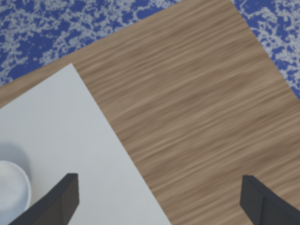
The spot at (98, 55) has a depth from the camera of 30.9 cm.
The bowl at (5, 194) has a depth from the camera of 27.5 cm.
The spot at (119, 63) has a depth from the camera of 30.3 cm.
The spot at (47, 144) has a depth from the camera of 28.8 cm.
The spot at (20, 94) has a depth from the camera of 30.8 cm.
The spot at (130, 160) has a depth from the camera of 27.3 cm.
